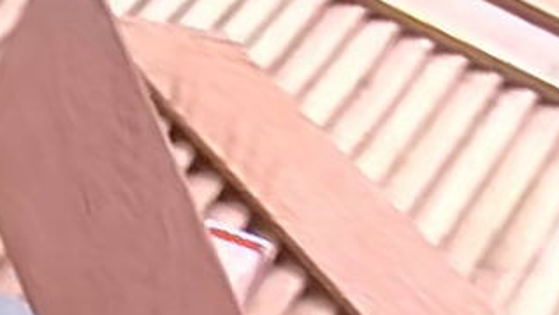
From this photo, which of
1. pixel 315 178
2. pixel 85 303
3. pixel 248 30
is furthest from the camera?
pixel 248 30

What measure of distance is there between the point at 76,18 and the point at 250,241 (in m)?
0.305

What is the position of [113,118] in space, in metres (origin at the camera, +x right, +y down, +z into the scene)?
(-0.057, -0.013, 0.423)

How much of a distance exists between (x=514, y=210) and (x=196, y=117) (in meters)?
0.201

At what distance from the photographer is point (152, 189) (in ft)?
1.381

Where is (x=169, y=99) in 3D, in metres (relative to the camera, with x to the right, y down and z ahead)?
(-0.067, -0.035, 0.751)

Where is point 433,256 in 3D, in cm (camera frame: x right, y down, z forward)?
(9.0, 5.7, 71.0)

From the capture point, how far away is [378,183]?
0.741 m

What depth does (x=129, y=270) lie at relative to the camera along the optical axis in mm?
415

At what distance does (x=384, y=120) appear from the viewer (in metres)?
0.772

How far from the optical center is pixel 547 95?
2.584 ft

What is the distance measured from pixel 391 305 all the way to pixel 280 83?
0.588ft

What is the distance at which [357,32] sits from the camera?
817mm

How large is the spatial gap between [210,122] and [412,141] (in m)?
0.126

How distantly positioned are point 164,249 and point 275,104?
36.0 centimetres

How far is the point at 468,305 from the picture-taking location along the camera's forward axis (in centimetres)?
68.5

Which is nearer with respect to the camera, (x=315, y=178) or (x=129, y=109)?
(x=129, y=109)

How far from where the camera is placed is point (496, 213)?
73.4 centimetres

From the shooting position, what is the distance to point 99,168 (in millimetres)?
419

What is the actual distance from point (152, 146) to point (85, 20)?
0.163 ft

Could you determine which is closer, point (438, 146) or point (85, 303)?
point (85, 303)

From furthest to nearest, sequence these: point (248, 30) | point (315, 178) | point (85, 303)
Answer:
point (248, 30), point (315, 178), point (85, 303)

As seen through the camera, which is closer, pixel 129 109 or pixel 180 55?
pixel 129 109
